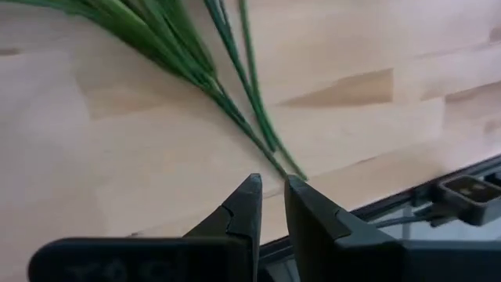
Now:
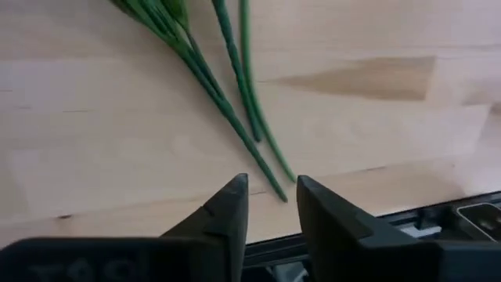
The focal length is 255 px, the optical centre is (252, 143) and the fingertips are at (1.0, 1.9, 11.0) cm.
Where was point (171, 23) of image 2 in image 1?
[206, 76]
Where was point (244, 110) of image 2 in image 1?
[260, 128]
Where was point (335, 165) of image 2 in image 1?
[335, 161]
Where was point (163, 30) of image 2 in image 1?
[201, 81]
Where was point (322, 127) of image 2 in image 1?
[320, 133]
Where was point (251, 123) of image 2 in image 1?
[266, 137]
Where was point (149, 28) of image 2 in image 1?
[191, 82]
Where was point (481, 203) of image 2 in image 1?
[459, 175]
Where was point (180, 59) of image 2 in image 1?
[212, 99]
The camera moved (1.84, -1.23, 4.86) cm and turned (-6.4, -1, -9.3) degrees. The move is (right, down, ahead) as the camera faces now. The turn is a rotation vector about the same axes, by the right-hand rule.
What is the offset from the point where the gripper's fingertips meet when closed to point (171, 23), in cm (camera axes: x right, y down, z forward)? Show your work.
Same point in image 1: (206, 76)
Lens distortion: small
Without the rotation = (206, 76) rotated by (6.4, 1, 9.3) degrees = (223, 38)
Shift in x = 223 − 171 = 52 px
Pixels from centre = 223 − 252 = -29 px
Depth = (focal length × move right − pixels from centre × move ahead) ÷ shift = (255 × 1.84 − (-29) × 4.86) ÷ 52 = (469.2 − (-140.94)) ÷ 52 = 610.14 ÷ 52 = 11.7 cm
Right of the camera = (x − centre x) × depth ÷ focal length = (171 − 252) × 11.7 ÷ 255 = -3.7 cm
Down from the camera = (y − centre y) × depth ÷ focal length = (23 − 143) × 11.7 ÷ 255 = -5.5 cm
Offset = (right, down, depth) − fingertips = (-3.7, -5.5, 11.7) − (1.0, 1.9, 11.0) = (-4.7, -7.4, 0.7) cm
Between the fingers? no
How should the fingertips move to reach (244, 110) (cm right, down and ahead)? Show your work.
Same point in image 1: (260, 128)
Lens distortion: small
Without the rotation = (260, 128) rotated by (6.4, 1, 9.3) degrees = (269, 101)
Shift in x = 269 − 244 = 25 px
Pixels from centre = 269 − 252 = 17 px
Depth = (focal length × move right − pixels from centre × move ahead) ÷ shift = (255 × 1.84 − 17 × 4.86) ÷ 25 = (469.2 − 82.62) ÷ 25 = 386.58 ÷ 25 = 15.5 cm
Right of the camera = (x − centre x) × depth ÷ focal length = (244 − 252) × 15.5 ÷ 255 = -0.5 cm
Down from the camera = (y − centre y) × depth ÷ focal length = (110 − 143) × 15.5 ÷ 255 = -2.0 cm
Offset = (right, down, depth) − fingertips = (-0.5, -2.0, 15.5) − (1.0, 1.9, 11.0) = (-1.5, -3.9, 4.5) cm
Between the fingers? no
